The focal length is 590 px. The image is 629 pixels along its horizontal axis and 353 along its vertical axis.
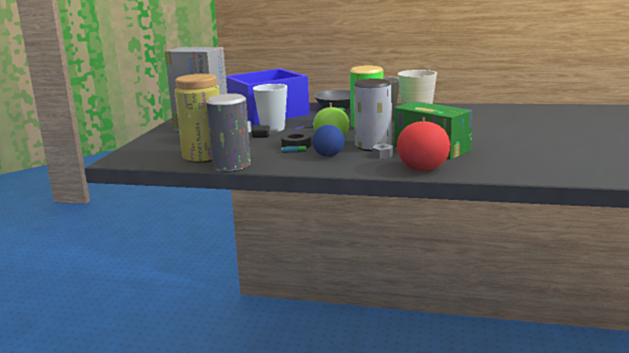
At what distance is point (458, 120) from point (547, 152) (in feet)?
0.547

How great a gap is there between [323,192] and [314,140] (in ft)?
0.367

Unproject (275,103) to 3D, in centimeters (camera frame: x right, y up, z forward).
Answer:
(-8.0, 14.9, 120.0)

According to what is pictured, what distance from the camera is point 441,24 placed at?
152.5 centimetres

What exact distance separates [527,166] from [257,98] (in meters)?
0.536

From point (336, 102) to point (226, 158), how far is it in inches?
17.06

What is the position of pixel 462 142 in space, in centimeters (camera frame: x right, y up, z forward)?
(25.3, 5.8, 103.0)

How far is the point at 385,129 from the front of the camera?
1065 millimetres

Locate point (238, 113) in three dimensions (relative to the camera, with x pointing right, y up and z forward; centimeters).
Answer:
(-12.5, 10.4, 97.2)

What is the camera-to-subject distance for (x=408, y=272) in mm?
1789

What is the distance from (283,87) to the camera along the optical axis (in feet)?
4.053

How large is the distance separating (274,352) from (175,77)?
2.748 ft

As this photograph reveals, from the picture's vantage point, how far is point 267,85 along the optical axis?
1249 mm

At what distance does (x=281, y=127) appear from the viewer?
1234 millimetres

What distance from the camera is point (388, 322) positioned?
1.777m

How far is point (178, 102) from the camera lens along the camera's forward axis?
1023mm

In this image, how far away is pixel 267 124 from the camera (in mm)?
1220

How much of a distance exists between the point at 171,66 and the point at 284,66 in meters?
0.495
